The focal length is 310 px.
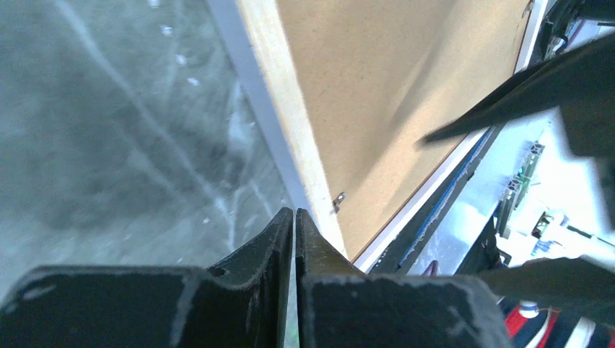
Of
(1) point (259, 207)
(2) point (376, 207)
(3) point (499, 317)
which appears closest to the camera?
(3) point (499, 317)

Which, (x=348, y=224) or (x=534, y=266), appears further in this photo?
(x=348, y=224)

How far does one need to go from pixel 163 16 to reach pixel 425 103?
0.201 m

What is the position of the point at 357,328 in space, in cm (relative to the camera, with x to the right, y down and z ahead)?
(0.5, 1.5, 3.0)

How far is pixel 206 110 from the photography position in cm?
12.7

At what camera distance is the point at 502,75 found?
35.3cm

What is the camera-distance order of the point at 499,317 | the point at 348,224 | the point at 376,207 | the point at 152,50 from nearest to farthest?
the point at 499,317, the point at 152,50, the point at 348,224, the point at 376,207

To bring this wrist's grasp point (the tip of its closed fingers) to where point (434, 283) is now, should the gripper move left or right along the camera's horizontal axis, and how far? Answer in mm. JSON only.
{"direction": "right", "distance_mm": 20}

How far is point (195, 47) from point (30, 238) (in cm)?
8.6

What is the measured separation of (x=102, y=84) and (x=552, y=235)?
1.284m

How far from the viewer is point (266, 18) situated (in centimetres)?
11.8

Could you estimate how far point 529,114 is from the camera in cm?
14.4

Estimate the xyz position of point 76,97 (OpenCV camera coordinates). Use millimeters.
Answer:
(-71, -24, 95)

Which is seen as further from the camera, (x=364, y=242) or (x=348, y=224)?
(x=364, y=242)

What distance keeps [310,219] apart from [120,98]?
0.262ft

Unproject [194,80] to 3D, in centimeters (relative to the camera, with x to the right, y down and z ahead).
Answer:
(-4.3, -3.6, 11.9)

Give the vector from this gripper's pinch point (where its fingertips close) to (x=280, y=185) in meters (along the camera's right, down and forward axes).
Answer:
(-0.009, -0.012, 0.030)

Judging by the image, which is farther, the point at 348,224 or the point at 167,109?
the point at 348,224

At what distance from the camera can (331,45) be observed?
0.150m

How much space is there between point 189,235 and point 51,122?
7.5 centimetres

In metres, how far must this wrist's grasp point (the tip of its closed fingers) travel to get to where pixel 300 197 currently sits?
0.032

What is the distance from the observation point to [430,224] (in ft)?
1.363

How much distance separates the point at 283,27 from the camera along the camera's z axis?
0.413 ft

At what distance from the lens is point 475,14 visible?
24.3 centimetres

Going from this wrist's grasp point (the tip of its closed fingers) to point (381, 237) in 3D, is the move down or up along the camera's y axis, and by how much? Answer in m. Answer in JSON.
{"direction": "down", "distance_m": 0.039}

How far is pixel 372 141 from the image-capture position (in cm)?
21.2

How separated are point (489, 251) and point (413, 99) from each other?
111.1 cm
